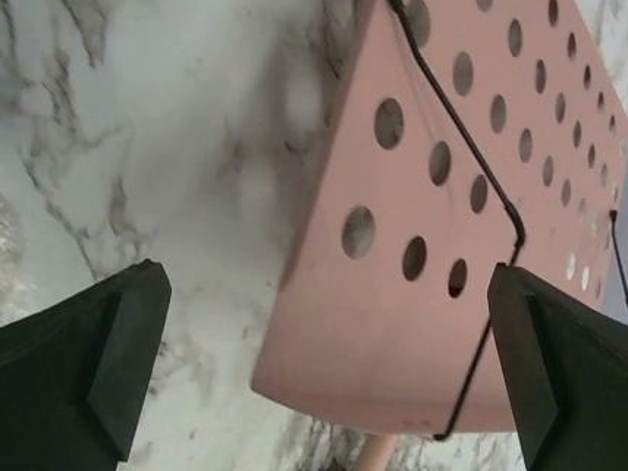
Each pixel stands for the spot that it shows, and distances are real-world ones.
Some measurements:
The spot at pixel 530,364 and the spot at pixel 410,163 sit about 5 in from each other.
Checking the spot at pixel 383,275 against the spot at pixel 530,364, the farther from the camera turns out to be the spot at pixel 383,275.
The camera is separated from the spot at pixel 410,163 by 9 in.
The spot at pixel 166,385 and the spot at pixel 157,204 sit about 3 in from each other.
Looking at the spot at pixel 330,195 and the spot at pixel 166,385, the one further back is the spot at pixel 166,385.
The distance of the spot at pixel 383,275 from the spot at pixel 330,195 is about 2 in.
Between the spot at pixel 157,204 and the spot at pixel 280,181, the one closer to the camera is the spot at pixel 157,204.
